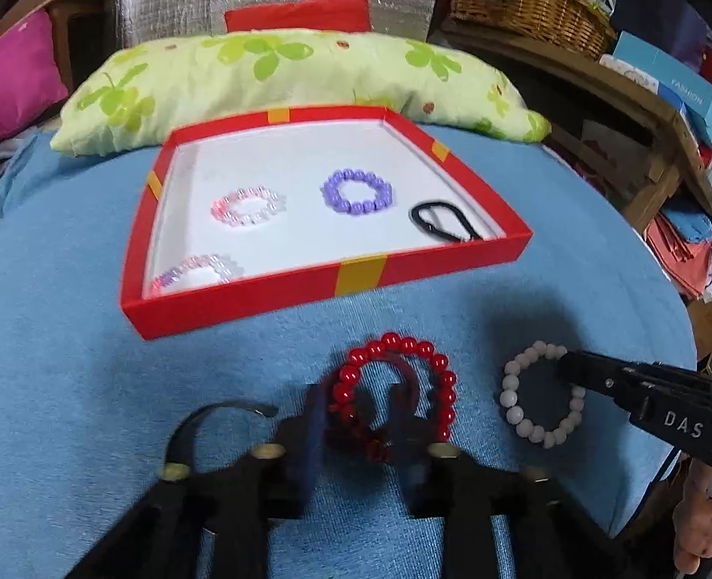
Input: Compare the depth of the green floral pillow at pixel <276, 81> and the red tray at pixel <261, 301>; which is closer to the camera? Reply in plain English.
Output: Checking the green floral pillow at pixel <276, 81> against the red tray at pixel <261, 301>, the one with less depth is the red tray.
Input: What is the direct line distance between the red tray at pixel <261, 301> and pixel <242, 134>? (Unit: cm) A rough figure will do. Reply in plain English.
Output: The distance from the red tray at pixel <261, 301> to pixel <242, 134> is 25 cm.
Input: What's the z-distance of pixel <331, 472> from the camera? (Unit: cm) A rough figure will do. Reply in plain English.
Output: In camera coordinates, pixel <331, 472> has a depth of 11 cm.
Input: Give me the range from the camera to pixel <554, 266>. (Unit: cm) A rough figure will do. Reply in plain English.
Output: The z-distance from the camera to pixel <554, 266> is 23 cm.
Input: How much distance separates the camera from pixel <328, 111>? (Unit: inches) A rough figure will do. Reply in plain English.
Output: The estimated depth of pixel <328, 111> from the camera is 13 in.
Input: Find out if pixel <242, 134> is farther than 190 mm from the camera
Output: Yes
